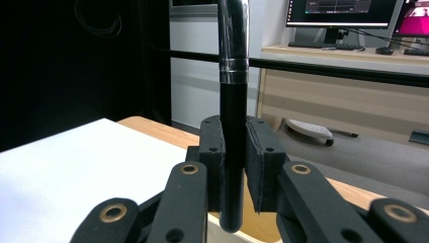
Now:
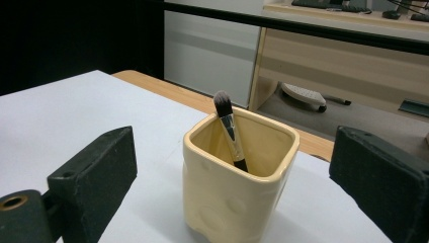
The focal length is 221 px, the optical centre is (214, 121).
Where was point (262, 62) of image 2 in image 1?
[265, 99]
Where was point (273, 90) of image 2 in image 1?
[278, 126]
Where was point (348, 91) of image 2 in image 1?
[354, 124]
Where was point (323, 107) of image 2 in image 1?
[330, 141]
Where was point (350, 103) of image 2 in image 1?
[358, 136]
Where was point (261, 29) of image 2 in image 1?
[261, 70]
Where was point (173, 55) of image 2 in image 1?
[178, 96]
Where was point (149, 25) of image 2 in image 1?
[155, 71]
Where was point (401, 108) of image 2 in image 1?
[411, 139]
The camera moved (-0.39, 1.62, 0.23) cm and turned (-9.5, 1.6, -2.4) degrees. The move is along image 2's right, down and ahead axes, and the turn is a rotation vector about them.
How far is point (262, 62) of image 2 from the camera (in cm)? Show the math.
Match in image 1: (265, 99)
Lens distortion: small
Corrected for the turn = (265, 99) rotated by (9.5, -1.6, 2.4) degrees = (262, 63)
Disparity in y = 63 - 62 = 1 px, too small to triangulate
Depth by eye: about 142.5 cm
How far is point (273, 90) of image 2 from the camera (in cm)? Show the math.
Match in image 1: (278, 126)
Lens distortion: small
Corrected for the turn = (278, 126) rotated by (9.5, -1.6, 2.4) degrees = (272, 92)
Disparity in y = 92 - 90 = 2 px, too small to triangulate
Depth by eye: about 198.1 cm
